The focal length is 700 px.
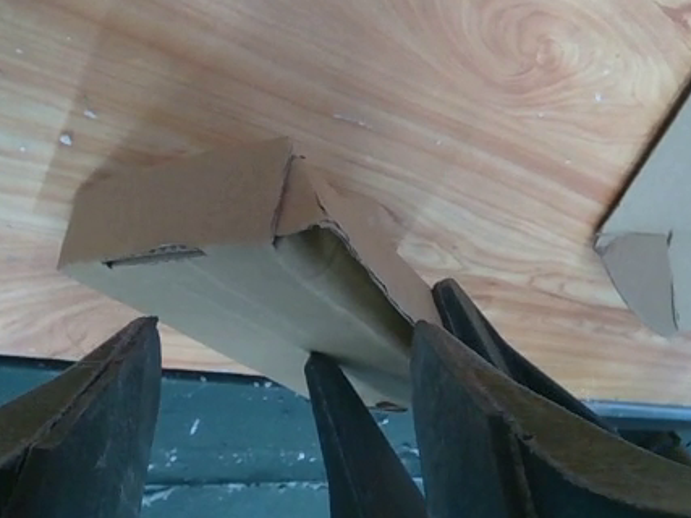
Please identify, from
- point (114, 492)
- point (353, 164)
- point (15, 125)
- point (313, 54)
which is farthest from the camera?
point (353, 164)

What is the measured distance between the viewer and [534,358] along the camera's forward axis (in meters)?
0.392

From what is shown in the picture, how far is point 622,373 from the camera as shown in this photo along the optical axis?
1.483ft

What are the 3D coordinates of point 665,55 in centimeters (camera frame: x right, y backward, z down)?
(12.7, -28.7, -8.1)

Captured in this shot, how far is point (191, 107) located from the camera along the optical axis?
0.207 metres

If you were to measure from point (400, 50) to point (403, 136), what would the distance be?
0.110 ft

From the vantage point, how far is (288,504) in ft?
1.189

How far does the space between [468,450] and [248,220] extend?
0.258 ft

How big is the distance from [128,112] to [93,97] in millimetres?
11

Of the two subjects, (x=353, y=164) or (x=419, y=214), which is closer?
(x=353, y=164)

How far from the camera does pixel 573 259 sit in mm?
350

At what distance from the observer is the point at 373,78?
23.0 centimetres

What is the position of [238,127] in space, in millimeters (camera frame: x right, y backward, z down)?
(-34, -218, -42)

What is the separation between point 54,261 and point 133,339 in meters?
0.111

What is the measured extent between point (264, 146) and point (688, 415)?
49.4 centimetres

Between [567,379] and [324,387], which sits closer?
[324,387]

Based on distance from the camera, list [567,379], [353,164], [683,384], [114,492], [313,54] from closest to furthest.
[114,492] < [313,54] < [353,164] < [567,379] < [683,384]

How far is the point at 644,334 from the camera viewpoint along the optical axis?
435 millimetres

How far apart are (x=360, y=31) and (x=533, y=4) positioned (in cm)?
6.6

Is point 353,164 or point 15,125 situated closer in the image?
point 15,125

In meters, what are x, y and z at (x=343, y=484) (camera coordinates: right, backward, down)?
(-0.001, -0.207, 0.066)

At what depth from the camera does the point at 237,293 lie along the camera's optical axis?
0.186 meters

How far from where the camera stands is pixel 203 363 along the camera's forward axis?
0.278 meters
